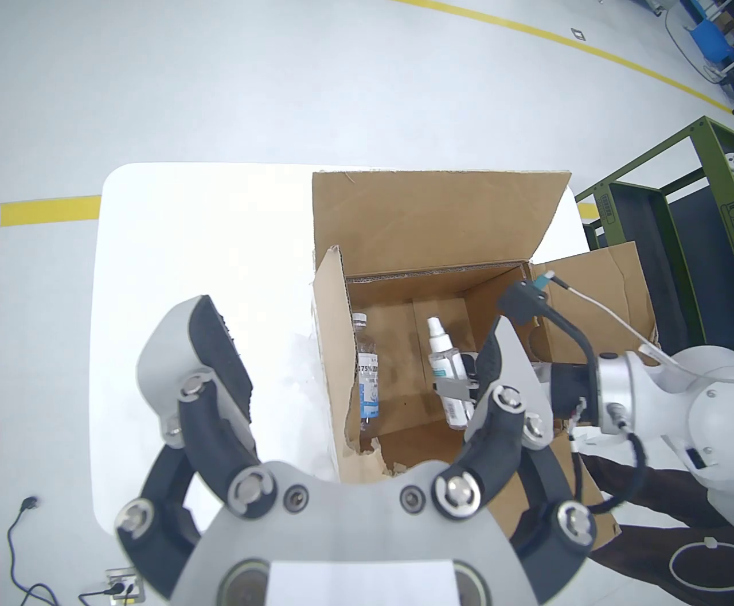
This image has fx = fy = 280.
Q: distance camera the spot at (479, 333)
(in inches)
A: 19.6 inches
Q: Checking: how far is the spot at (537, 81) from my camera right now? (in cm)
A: 170.5 centimetres
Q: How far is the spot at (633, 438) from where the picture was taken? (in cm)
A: 21.3 centimetres
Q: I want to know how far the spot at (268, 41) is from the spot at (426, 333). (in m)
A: 1.727 metres
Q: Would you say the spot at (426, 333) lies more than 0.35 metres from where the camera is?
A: Yes
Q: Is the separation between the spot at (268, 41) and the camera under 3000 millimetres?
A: Yes
